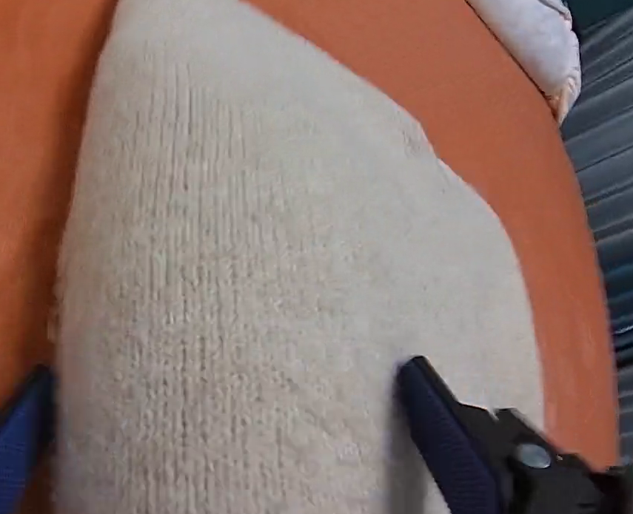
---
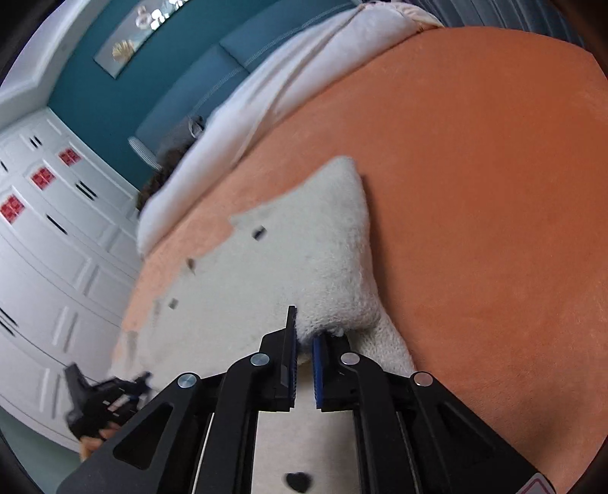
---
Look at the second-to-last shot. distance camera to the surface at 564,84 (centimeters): 122.1
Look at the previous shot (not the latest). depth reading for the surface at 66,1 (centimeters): 16.1
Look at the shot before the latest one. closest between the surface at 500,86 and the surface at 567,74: surface at 500,86
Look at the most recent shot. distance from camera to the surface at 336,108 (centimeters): 43.2
